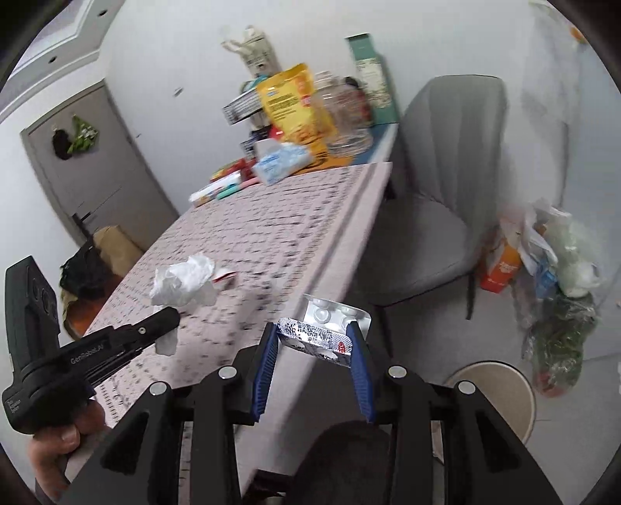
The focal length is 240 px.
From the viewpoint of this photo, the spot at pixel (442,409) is 6.2 cm away.
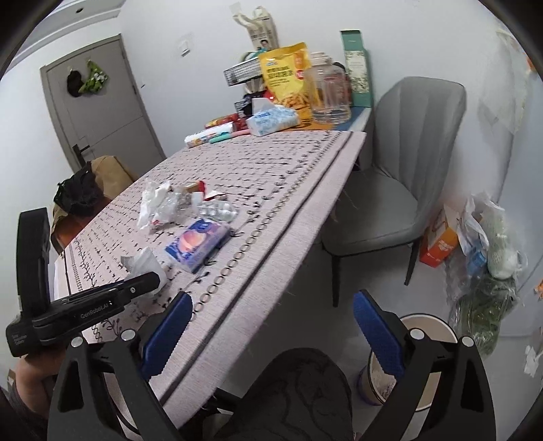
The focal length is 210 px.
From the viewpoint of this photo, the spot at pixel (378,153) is 79.0 cm away.
